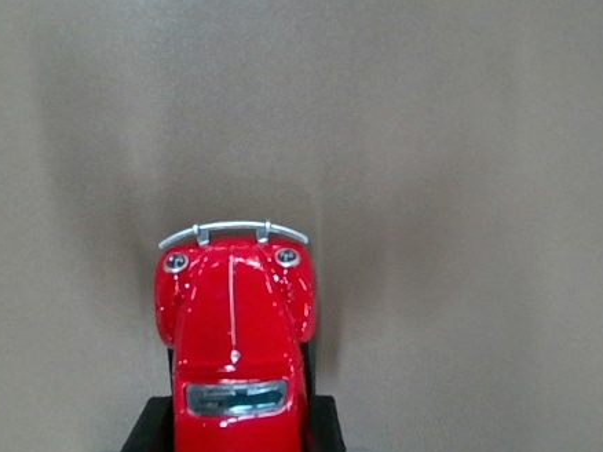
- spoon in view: false
- measured distance the spot at (194, 374) to the toy near (233, 357): 10 millimeters
